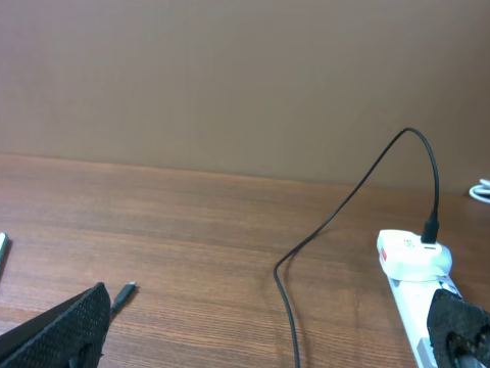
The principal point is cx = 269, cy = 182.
Q: What would the coordinates of the plug be in the camera's reference frame (x right, y up, z forward), in m?
A: -0.148, -0.115, 0.340
Q: Determine the 3D coordinates of the socket in the camera frame, defined as x right, y up, z forward, and express them in m.
A: 0.141, -0.119, 0.318
